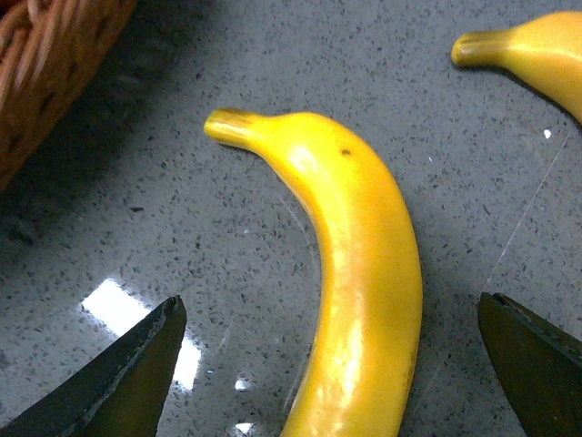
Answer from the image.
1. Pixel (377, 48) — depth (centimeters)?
20.0 centimeters
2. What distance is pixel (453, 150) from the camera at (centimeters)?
18.3 centimeters
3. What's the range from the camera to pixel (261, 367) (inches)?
6.1 inches
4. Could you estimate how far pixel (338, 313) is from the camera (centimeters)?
12.4 centimeters
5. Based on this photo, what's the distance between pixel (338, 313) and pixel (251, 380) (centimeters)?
5.7 centimeters
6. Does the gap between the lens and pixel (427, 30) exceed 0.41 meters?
no
